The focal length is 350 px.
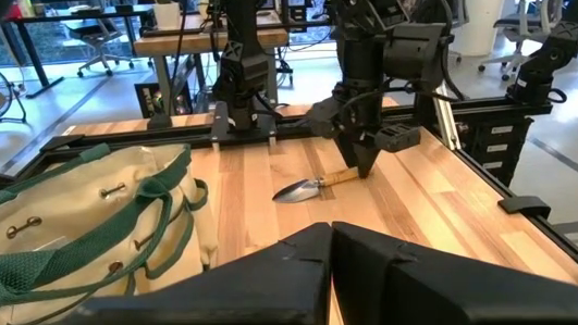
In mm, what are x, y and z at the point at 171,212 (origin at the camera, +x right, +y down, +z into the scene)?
(-104, 45, 313)

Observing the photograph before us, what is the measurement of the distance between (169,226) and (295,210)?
21.6 centimetres

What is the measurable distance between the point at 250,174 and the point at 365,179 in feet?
0.61

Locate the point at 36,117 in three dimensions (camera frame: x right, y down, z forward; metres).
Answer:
(-2.323, -0.409, 3.298)

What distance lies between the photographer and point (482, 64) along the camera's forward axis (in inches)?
138.03

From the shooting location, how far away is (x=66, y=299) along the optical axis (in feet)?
0.76

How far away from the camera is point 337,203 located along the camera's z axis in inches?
19.57

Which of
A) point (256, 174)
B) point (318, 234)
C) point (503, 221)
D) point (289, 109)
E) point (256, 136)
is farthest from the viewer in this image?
point (289, 109)

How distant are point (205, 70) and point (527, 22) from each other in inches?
120.99

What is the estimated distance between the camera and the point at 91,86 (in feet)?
13.13

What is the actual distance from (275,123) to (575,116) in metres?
3.05

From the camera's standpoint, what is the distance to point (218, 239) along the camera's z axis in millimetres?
447

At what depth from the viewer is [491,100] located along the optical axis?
2.456ft

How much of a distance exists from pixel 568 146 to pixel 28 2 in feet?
15.69

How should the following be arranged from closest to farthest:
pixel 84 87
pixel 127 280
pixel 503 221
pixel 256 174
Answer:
pixel 127 280 < pixel 503 221 < pixel 256 174 < pixel 84 87

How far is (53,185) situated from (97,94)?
3.96 meters

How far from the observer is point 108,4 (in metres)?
3.75

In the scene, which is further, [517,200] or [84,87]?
[84,87]

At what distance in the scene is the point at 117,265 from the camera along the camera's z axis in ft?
0.84

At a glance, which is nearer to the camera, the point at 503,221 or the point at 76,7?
the point at 503,221

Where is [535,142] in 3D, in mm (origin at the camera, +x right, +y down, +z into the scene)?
(1694, -135, 2370)

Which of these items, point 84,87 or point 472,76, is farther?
point 84,87

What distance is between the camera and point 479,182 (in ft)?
1.72
